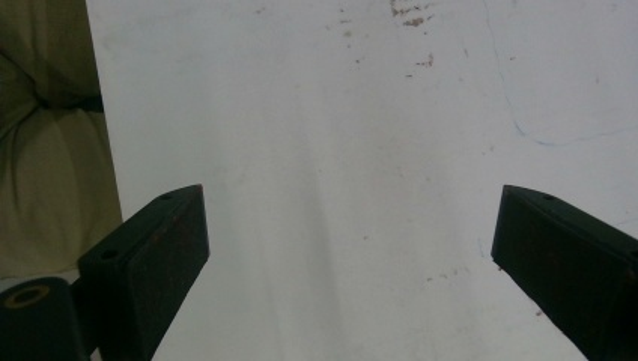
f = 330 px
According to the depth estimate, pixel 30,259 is 30.9 cm from the camera.
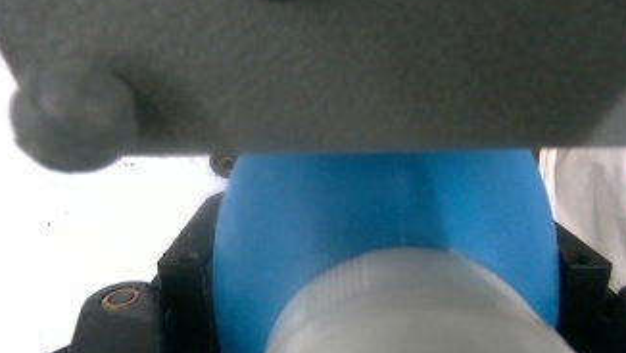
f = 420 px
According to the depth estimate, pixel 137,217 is 32.5 cm from the camera.
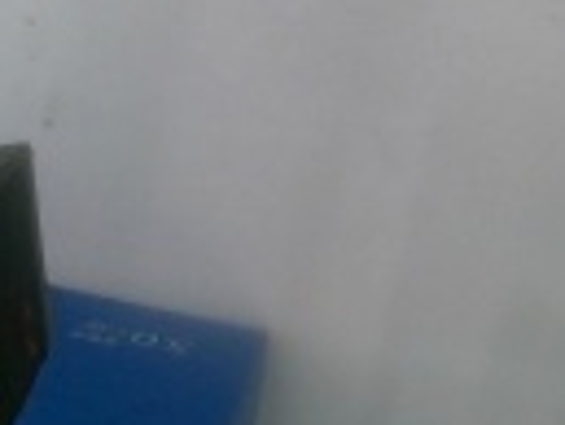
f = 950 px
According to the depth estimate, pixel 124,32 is 29.1 cm from the camera.
